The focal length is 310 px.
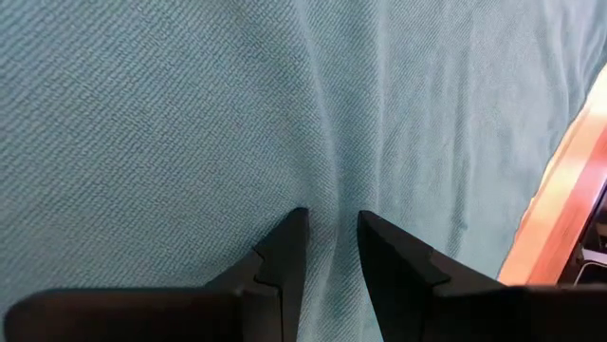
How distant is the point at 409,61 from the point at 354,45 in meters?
0.030

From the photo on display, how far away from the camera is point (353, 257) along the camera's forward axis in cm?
11.9

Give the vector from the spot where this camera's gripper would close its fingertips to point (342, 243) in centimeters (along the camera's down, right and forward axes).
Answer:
(0.7, 0.4, 0.7)

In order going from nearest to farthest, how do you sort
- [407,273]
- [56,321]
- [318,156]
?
[56,321] → [407,273] → [318,156]

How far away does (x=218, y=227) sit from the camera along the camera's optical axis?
9.3cm

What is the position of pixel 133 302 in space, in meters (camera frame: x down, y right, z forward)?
(0.015, -0.020, 0.035)

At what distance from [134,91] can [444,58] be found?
121 millimetres

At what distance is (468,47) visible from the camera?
0.457 feet

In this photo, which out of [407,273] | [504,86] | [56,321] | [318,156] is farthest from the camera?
[504,86]

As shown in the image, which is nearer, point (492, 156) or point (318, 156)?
point (318, 156)

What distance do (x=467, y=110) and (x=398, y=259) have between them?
0.105 m

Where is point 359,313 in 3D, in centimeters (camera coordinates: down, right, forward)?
(5.6, 2.2, 12.4)

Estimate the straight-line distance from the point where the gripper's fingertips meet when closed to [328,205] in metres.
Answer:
0.008

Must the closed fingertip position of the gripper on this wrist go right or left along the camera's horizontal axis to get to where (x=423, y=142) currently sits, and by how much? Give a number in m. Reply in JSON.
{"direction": "right", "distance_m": 0.041}

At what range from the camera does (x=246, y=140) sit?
0.094 meters

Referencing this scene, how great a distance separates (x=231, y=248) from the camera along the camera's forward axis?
0.315 feet

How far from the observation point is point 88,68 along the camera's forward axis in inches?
2.82

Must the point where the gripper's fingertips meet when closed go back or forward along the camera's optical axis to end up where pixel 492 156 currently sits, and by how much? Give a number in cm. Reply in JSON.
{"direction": "forward", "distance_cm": 5.4}

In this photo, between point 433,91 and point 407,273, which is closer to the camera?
point 407,273

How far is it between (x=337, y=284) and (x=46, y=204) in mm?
93

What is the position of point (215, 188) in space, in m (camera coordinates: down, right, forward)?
(0.004, -0.027, 0.091)

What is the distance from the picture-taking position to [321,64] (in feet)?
0.334

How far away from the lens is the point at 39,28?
0.217ft

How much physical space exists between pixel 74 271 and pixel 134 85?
49 millimetres

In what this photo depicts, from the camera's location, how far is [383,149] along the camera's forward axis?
121 mm

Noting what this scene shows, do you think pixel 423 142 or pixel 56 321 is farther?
pixel 423 142

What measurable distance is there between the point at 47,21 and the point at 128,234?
0.172ft
